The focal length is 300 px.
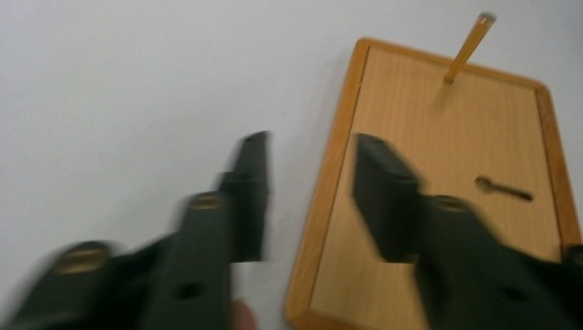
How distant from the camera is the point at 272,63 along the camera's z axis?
0.650 feet

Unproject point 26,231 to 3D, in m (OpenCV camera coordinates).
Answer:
(-0.119, 0.030, 0.133)

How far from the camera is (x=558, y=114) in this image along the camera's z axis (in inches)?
7.56

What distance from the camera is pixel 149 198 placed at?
14.6 cm

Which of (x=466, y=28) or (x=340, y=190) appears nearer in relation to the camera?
(x=340, y=190)

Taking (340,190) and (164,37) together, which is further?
(164,37)

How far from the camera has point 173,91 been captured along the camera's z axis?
0.593 feet

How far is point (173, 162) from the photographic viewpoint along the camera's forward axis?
0.16 metres

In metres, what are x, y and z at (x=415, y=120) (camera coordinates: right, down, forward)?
(0.077, -0.027, 0.182)

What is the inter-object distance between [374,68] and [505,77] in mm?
92

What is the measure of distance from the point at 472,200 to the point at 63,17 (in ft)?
0.95

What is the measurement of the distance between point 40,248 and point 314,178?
0.424 ft

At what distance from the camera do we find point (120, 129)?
0.17 m

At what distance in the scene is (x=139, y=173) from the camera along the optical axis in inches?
5.98

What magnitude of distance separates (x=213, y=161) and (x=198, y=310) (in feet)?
0.38

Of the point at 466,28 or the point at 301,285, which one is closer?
the point at 301,285

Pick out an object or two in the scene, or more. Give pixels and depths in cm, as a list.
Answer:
- thin peg (468, 48): 18.5 cm

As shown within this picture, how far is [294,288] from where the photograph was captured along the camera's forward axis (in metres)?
0.13
